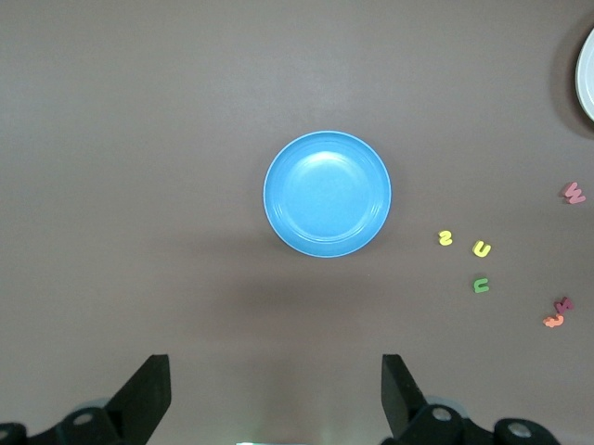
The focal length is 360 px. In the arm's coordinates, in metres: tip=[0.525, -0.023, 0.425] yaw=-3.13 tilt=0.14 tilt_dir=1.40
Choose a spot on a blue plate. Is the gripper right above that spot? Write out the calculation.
Blue plate: at (327, 194)
Where the gripper would land: (299, 206)
Offset right in the picture: about 0.043 m
Offset up in the picture: about 0.019 m
Picture right, in the arm's axes = (cos(yaw), sin(yaw)) = (cos(-3.13), sin(-3.13)) = (-1.000, -0.012)
Picture up, in the arm's axes = (-sin(yaw), cos(yaw)) = (0.012, -1.000)
Move = offset right * picture right + offset up * picture up = 0.043 * (-1.000, -0.012) + 0.019 * (0.012, -1.000) = (-0.043, -0.020) m
Goal = tip + move = (0.525, -0.023) + (-0.043, -0.020) = (0.482, -0.043) m
Distance to move = sqrt((-0.043)^2 + (-0.020)^2) = 0.047 m
Lined up (within 0.02 m)? 0.047 >= 0.02, so no
